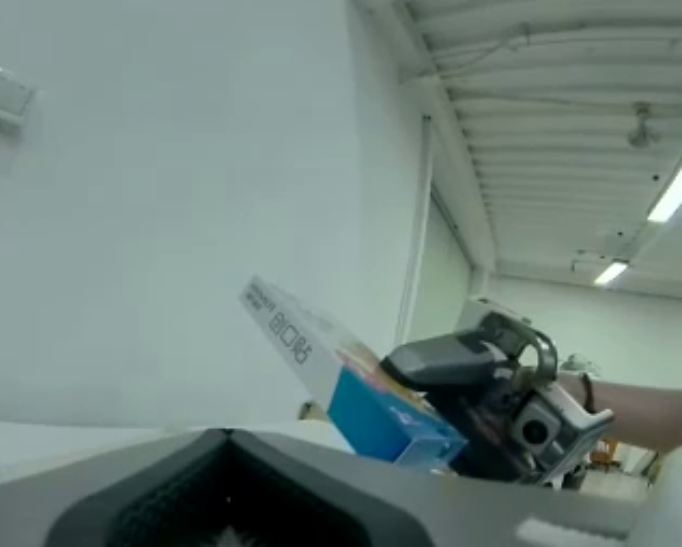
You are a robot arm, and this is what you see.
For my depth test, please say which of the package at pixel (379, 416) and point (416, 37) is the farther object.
Point (416, 37).
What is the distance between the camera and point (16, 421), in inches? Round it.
13 inches.
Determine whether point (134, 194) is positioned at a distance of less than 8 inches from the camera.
No.
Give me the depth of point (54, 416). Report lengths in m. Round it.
0.41 meters.
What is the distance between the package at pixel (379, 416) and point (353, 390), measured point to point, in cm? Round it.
2 centimeters.
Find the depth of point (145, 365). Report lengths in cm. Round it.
58 centimeters.
